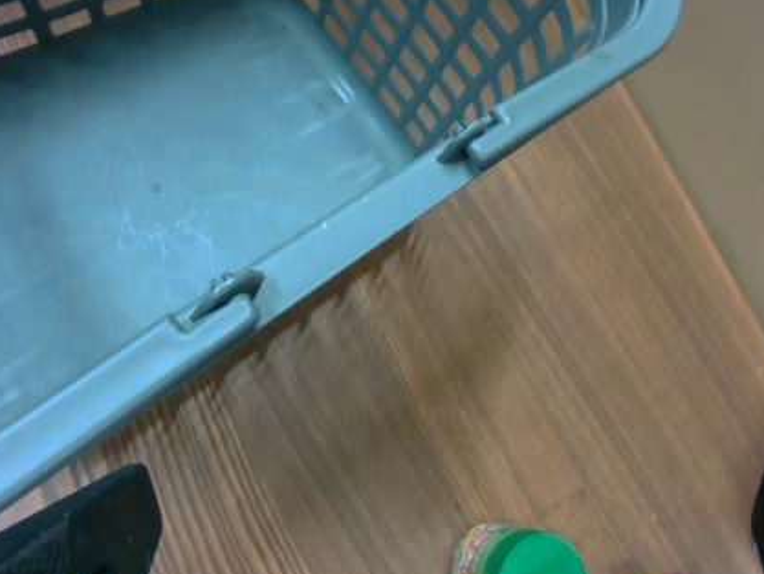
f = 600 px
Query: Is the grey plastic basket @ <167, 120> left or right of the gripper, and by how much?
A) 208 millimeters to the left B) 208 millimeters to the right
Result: A
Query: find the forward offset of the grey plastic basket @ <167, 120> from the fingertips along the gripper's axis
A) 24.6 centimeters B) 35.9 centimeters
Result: B
